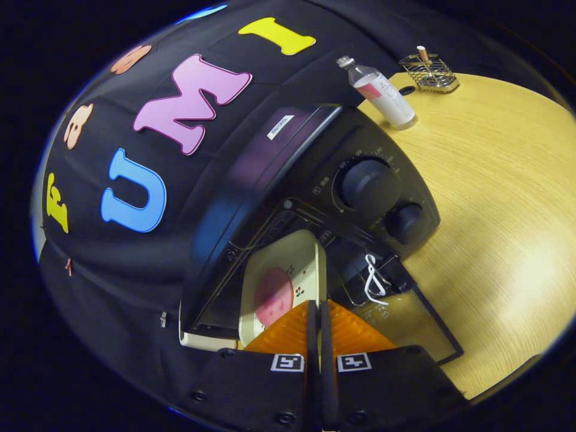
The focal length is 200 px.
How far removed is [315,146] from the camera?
0.308 feet

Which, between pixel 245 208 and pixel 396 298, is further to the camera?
pixel 396 298

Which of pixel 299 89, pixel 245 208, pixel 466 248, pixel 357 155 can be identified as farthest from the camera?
pixel 299 89

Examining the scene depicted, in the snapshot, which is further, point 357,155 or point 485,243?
point 485,243

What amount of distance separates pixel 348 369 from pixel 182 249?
2.756 ft

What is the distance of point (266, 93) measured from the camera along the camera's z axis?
1.726 feet

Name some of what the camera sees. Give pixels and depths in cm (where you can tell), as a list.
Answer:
- table (503, 197)
- plate (287, 270)
- toaster oven (311, 180): 10.5 cm

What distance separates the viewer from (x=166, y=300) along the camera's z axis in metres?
0.735

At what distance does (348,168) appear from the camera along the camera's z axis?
103 millimetres

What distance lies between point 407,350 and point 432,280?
0.163m

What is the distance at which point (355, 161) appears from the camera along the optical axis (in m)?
0.101

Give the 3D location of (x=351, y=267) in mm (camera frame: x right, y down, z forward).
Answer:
(77, 73, 223)

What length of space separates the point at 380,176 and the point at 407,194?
4.3 cm

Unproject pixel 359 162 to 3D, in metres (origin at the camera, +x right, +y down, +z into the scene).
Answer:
(0.039, -0.035, 0.102)

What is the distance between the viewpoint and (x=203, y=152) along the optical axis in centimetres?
58.7

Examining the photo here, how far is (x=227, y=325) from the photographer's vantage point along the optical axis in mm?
228

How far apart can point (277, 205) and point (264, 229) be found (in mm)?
20

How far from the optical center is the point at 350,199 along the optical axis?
0.111 metres
